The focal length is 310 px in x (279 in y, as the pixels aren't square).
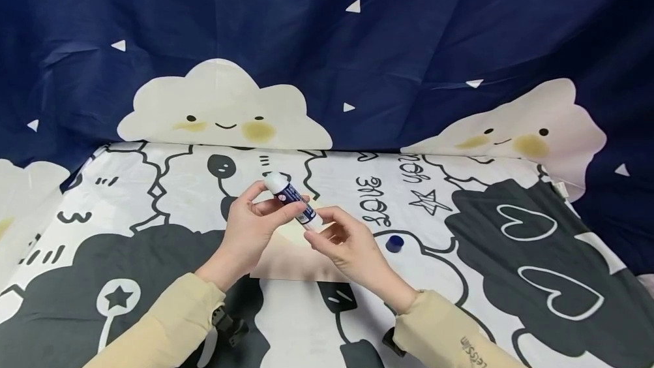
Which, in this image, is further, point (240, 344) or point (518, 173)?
point (518, 173)

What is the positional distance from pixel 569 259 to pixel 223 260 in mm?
611

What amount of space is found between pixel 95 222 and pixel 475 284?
2.202 feet

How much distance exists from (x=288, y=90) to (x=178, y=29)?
216mm

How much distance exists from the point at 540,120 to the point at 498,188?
0.187 m

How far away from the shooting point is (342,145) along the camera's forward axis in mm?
711

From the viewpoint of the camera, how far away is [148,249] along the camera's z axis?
509 mm

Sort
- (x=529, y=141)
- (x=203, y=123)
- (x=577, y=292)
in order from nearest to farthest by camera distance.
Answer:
(x=577, y=292) < (x=203, y=123) < (x=529, y=141)

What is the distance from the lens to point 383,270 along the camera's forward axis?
36.6 cm

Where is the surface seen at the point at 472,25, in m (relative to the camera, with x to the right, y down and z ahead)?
(0.230, -0.281, 0.509)

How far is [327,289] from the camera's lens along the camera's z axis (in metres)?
0.505

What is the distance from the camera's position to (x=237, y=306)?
0.468 meters

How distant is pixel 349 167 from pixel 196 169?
0.340 m

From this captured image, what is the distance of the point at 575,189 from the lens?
2.272ft

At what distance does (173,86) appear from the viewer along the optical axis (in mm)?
556

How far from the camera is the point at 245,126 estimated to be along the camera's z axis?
0.663 meters

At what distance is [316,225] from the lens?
38.2cm

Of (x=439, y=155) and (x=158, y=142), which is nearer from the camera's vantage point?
(x=158, y=142)

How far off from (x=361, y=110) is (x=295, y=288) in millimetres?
393

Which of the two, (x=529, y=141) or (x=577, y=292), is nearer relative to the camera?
(x=577, y=292)

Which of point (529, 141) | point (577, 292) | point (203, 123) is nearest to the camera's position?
point (577, 292)

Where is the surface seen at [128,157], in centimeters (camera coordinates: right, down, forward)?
(-44.7, -6.4, 65.4)

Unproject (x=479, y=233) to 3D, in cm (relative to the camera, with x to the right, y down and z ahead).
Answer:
(28.4, 10.2, 63.1)
